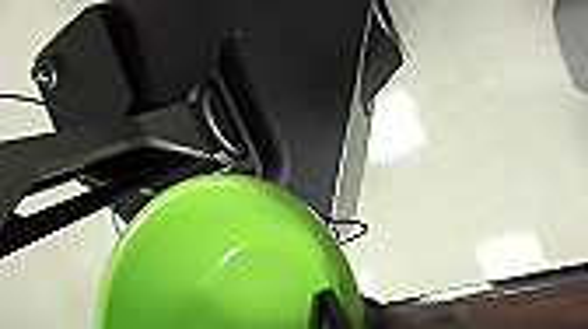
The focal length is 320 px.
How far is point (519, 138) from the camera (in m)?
0.665
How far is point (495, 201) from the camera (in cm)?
70.6
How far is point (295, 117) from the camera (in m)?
0.454
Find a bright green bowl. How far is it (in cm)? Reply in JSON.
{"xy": [218, 264], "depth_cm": 20.2}
